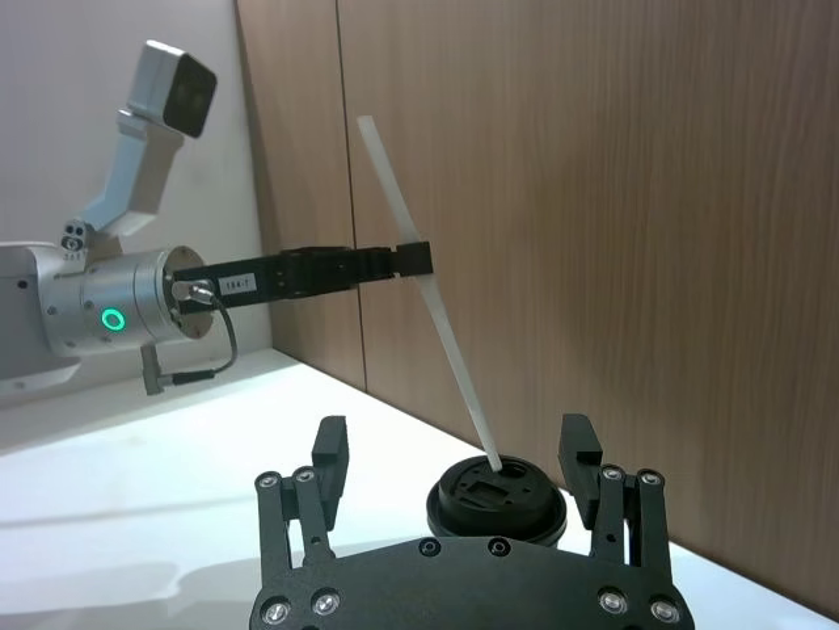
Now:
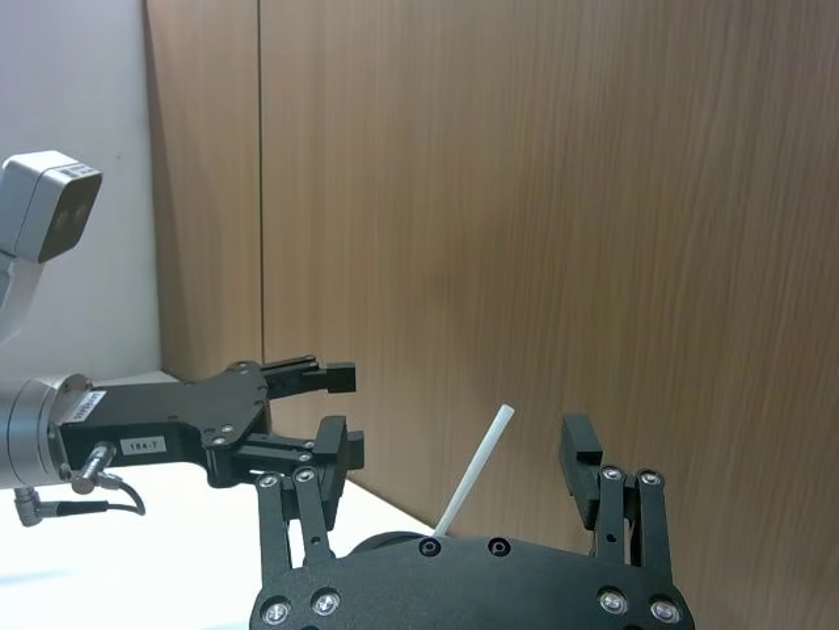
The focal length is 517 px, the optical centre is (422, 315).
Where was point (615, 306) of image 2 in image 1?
[704, 229]
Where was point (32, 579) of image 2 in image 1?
[183, 512]
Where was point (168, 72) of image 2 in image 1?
[261, 72]
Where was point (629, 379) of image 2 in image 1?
[725, 303]
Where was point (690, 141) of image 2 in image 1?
[778, 39]
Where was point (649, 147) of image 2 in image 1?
[732, 55]
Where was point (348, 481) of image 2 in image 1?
[447, 436]
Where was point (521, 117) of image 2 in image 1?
[593, 50]
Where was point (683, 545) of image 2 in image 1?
[795, 473]
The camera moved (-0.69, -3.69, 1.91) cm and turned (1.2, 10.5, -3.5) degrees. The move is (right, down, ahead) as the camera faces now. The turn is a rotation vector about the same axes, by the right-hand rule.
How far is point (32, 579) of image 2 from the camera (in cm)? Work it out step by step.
Match in image 1: (183, 512)
Lens distortion: small
With the camera's turn undone = (183, 512) rotated by (-1.2, -10.5, 3.5) degrees = (39, 528)
Parallax in y = 528 − 579 = -51 px
Pixels from centre = 528 − 315 = 213 px
Depth = (focal length × move down − pixels from centre × move ahead) / parallax = (517 × (-3.69) − 213 × 1.91) / (-51) = (-1907.73 − 406.83) / (-51) = -2314.56 / (-51) = 45.4 cm
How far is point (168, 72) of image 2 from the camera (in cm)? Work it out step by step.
Match in image 1: (261, 72)
Lens distortion: small
With the camera's turn undone = (261, 72) rotated by (-1.2, -10.5, 3.5) degrees = (168, 54)
Parallax in y = 54 − 72 = -18 px
Pixels from centre = 54 − 315 = -261 px
Depth = (focal length × move down − pixels from centre × move ahead) / parallax = (517 × (-3.69) − (-261) × 1.91) / (-18) = (-1907.73 − (-498.51)) / (-18) = -1409.22 / (-18) = 78.3 cm
